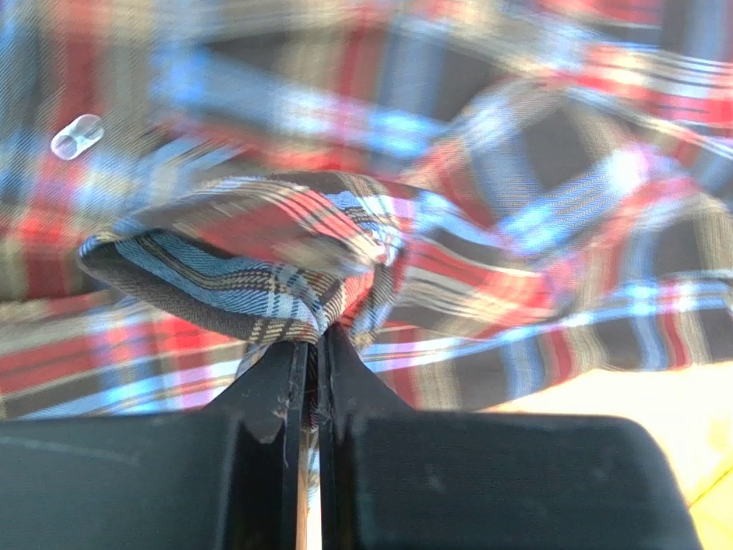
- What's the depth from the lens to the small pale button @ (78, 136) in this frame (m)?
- I'd estimate 0.196 m.
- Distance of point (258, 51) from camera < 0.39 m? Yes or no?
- Yes.
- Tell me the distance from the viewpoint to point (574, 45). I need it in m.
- Depth: 0.306 m.
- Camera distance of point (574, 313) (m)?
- Around 0.348 m.
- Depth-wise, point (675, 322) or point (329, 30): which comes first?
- Point (329, 30) is nearer.
